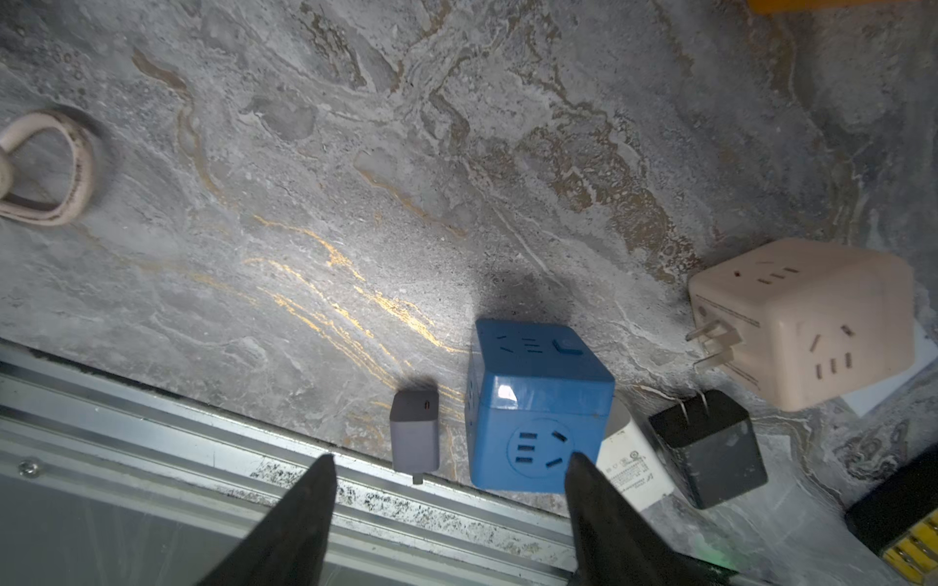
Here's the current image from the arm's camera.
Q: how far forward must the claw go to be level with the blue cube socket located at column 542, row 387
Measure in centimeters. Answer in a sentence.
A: Along where the gripper points, the separation between its tips and the blue cube socket located at column 542, row 387 is 4.8 cm.
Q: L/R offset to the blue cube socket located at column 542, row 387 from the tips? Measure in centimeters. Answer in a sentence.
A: I need to move sideways to line up with the blue cube socket located at column 542, row 387, and the move is 3.7 cm to the right.
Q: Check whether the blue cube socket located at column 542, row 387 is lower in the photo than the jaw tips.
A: No.
